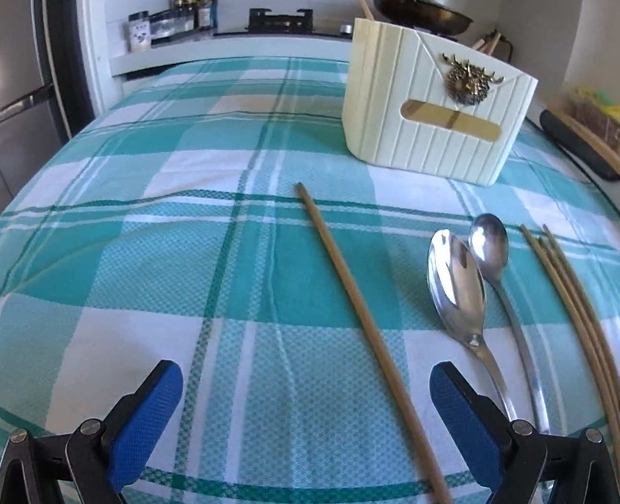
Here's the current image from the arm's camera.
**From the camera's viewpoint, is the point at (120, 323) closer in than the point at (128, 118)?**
yes

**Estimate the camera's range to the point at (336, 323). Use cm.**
approximately 14.2 centimetres

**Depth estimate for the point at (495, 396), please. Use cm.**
approximately 11.7 centimetres

